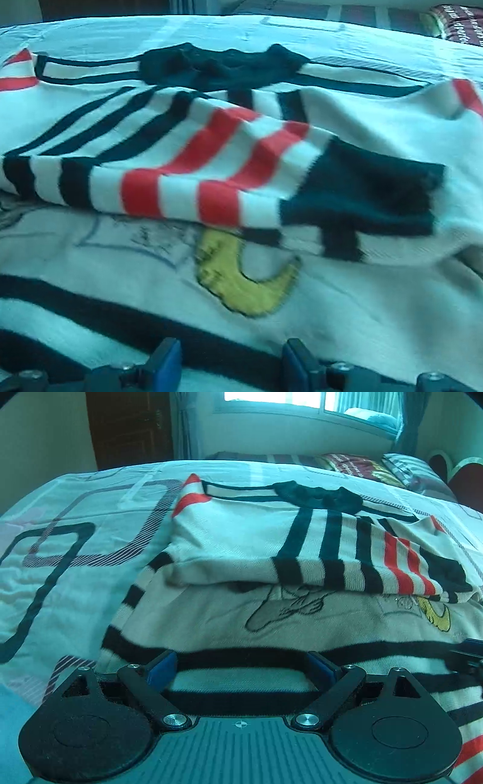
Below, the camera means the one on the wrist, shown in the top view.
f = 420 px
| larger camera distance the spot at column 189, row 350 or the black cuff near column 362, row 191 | black cuff near column 362, row 191 |
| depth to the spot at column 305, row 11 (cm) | 163.1 |
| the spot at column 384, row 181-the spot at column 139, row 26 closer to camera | spot at column 384, row 181 |
